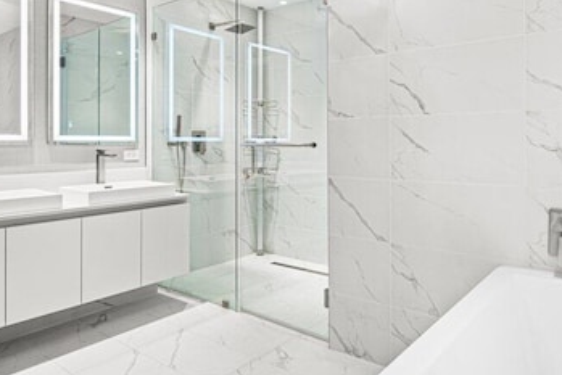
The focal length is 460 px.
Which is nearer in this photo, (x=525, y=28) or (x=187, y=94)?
(x=525, y=28)

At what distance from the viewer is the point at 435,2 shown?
1950 mm

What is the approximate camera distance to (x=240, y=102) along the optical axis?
314 cm

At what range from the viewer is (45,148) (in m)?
3.18

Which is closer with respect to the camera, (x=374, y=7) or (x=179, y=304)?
(x=374, y=7)

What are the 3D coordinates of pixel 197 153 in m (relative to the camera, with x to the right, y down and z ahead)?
(-0.60, -0.26, 3.49)

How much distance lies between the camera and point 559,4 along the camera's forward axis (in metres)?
1.60

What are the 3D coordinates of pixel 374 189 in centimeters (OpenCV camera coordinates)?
(48, 0, 226)

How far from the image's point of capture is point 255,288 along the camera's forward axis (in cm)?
319

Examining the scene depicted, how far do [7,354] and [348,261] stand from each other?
1.97 m

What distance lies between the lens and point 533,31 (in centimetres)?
168

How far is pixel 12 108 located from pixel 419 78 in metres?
2.47

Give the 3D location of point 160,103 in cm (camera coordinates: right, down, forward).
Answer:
(-91, -67, 366)

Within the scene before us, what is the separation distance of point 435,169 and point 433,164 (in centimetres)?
2

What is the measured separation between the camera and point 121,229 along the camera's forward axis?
119 inches

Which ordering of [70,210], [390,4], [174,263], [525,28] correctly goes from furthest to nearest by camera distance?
[174,263]
[70,210]
[390,4]
[525,28]

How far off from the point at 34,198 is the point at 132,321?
1025 millimetres

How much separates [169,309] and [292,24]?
83.2 inches

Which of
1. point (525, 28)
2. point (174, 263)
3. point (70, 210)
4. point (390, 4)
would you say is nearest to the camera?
point (525, 28)

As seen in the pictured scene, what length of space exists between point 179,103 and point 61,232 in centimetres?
127

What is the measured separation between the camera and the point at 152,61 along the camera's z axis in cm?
365

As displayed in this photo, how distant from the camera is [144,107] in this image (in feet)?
12.0

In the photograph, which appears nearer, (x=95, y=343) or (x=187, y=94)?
(x=95, y=343)
